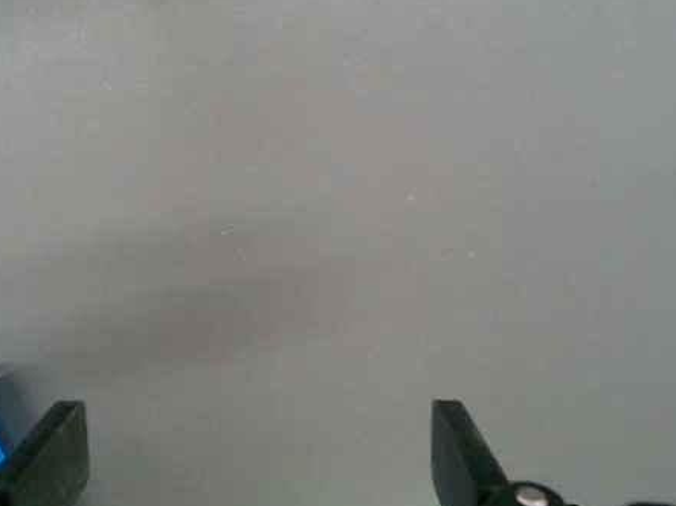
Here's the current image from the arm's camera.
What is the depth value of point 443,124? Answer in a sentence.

I'd estimate 57.0 cm.

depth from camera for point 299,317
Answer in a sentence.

I'd estimate 63.0 cm.

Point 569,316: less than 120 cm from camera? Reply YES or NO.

YES

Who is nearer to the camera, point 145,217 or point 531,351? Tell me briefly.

Point 145,217.

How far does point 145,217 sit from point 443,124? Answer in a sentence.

I'd say 30.5 cm.

